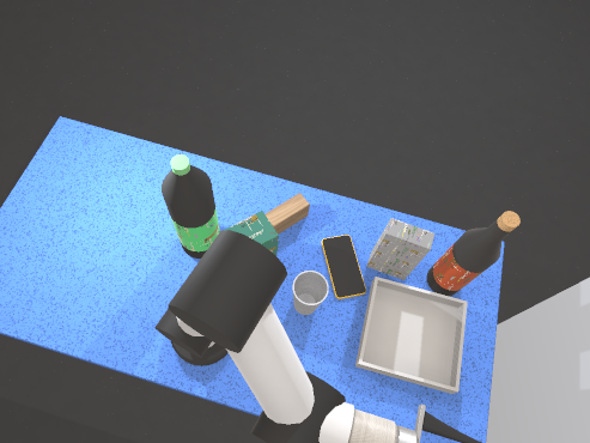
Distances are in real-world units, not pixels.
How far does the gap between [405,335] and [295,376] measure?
447mm

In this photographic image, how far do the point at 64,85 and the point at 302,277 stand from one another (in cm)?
162.8

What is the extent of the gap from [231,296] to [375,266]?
57.6cm

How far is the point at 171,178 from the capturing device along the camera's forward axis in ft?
2.525

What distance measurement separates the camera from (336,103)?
2.042 m

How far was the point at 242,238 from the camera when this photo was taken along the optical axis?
51.1cm

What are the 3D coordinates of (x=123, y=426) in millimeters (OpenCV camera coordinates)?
(-531, 638, 1410)

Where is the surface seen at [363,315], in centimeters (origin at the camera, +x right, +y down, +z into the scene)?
(14.5, 19.9, 97.3)

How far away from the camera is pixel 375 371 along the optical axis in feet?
3.013

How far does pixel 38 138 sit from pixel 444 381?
1.753 metres

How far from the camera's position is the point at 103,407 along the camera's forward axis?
143.0 centimetres

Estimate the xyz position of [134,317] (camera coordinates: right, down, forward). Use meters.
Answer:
(-0.328, 0.198, 0.936)

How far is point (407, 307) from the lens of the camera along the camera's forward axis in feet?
3.233

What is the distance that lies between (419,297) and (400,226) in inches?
8.21

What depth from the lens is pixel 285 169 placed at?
73.67 inches

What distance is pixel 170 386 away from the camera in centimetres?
88.2

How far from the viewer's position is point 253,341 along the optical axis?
525 mm
